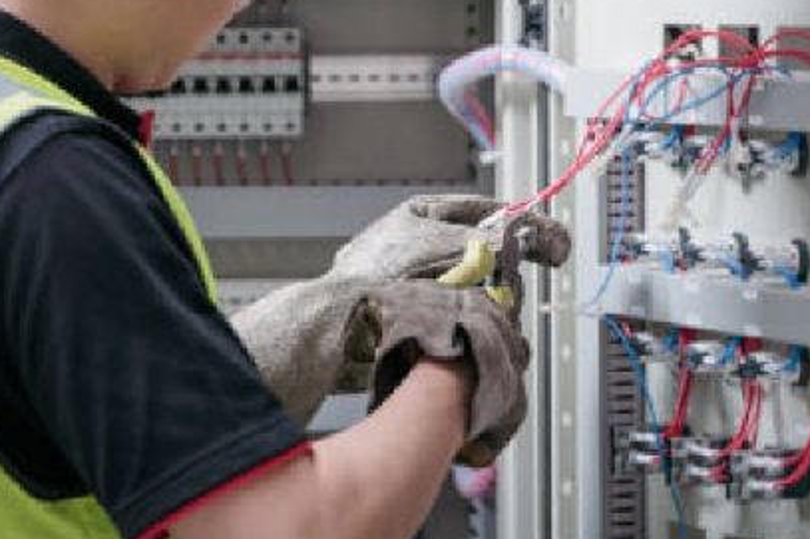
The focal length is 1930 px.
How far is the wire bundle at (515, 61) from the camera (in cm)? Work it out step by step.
Edge pixels: (480, 154), (569, 67)
True size ~ 14.7 cm
Apparent size = sqrt((569 - 480)**2 + (154 - 67)**2) = 124 px
Distance = focal length * true size / apparent size = 1930 * 14.7 / 124 = 228.8 cm
